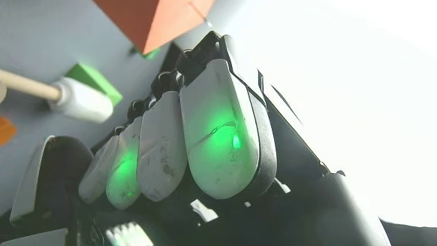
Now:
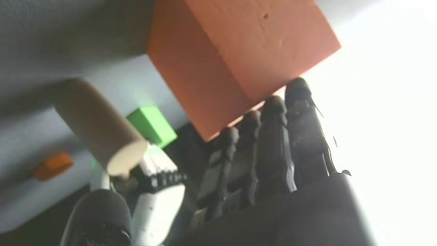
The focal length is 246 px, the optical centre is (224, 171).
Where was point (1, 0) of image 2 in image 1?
out of view
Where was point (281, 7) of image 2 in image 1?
out of view
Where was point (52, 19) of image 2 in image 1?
out of view
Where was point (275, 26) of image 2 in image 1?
out of view
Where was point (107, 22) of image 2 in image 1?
out of view
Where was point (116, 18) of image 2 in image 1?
out of view
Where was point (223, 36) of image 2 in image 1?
out of view
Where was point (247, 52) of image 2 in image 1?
out of view
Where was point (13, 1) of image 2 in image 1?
out of view
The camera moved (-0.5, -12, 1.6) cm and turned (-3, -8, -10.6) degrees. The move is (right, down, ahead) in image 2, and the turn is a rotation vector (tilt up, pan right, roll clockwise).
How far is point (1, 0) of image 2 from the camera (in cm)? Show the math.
Same point in image 1: out of view, so can't triangulate
Depth ~ 10.7 cm
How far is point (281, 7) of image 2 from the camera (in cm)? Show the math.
Same point in image 1: out of view, so can't triangulate
Depth ~ 17.4 cm
